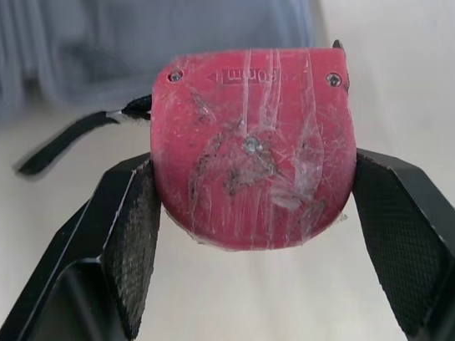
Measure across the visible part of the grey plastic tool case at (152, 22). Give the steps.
True size: about 12.4 cm
Edges: (32, 22), (314, 22)
Size in the image = 314 - 32 = 282 px
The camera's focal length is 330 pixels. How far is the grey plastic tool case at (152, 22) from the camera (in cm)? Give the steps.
Distance = focal length * true size / size in the image = 330 * 12.4 / 282 = 14.5 cm
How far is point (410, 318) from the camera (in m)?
0.066
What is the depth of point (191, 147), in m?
0.088
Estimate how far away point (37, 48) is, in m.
0.133
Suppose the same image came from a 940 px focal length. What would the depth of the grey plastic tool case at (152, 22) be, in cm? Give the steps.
Distance = focal length * true size / size in the image = 940 * 12.4 / 282 = 41.3 cm
